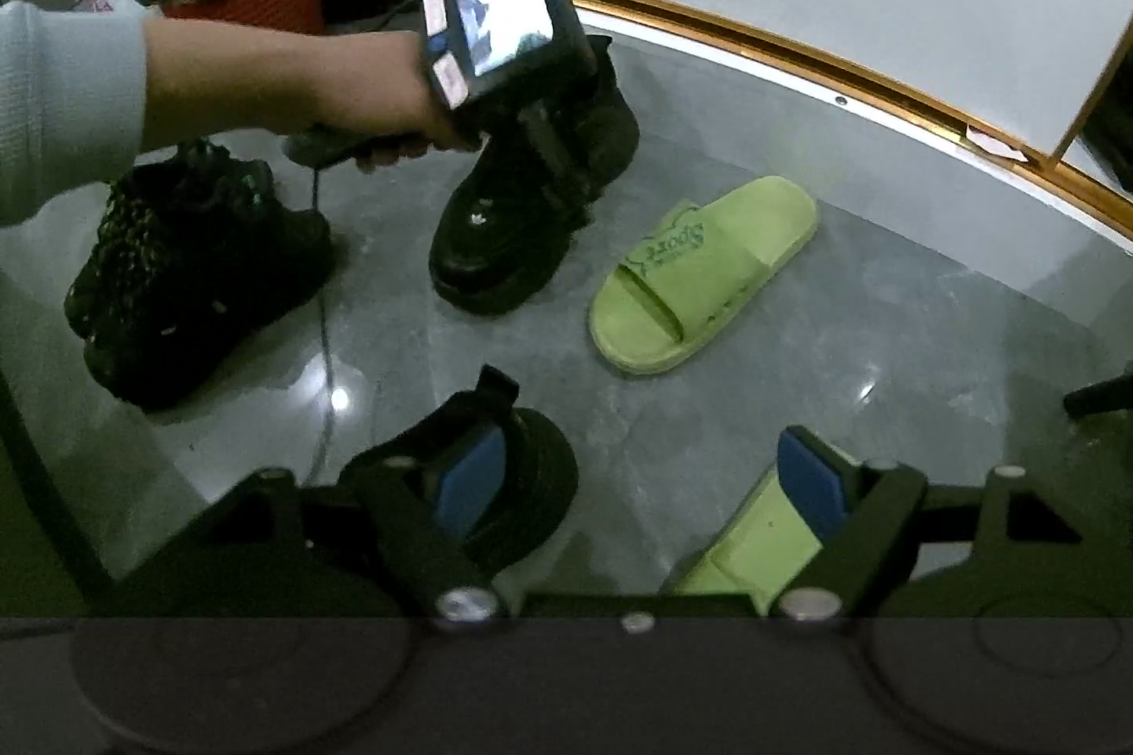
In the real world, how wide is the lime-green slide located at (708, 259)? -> 8.9 centimetres
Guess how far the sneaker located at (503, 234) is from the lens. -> 42.9 centimetres
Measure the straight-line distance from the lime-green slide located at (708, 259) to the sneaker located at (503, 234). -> 15.5 centimetres
